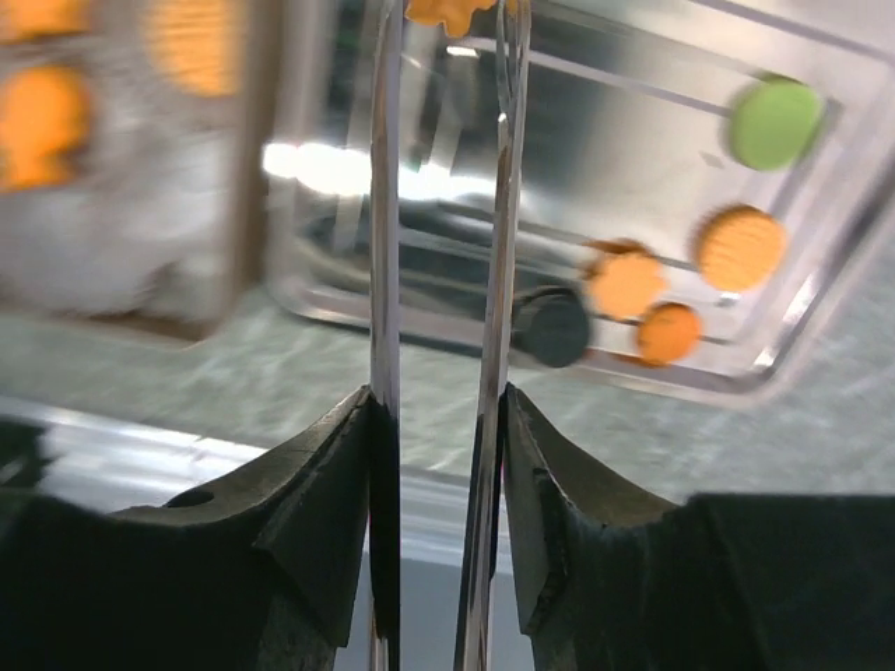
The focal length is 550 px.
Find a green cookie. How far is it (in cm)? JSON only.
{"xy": [775, 119], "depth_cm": 28.1}
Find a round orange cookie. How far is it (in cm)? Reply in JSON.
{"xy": [741, 245], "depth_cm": 31.1}
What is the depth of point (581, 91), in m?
0.28
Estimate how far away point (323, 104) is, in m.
0.28
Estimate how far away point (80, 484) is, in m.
0.41
